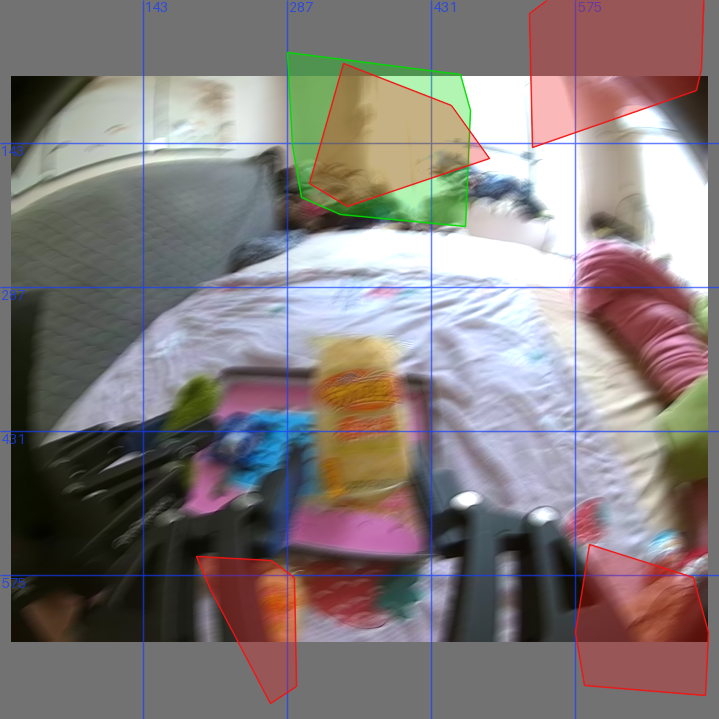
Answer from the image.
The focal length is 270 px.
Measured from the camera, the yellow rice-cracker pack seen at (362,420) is 4.2 inches away.
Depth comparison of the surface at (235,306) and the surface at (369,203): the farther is the surface at (369,203).
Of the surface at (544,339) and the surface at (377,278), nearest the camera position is the surface at (544,339).
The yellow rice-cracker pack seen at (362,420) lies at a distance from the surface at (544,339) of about 19.8 inches.
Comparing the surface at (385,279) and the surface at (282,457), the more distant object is the surface at (385,279).
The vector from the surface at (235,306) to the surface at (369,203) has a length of 54.3 inches.
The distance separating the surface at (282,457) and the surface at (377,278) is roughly 21.8 inches.
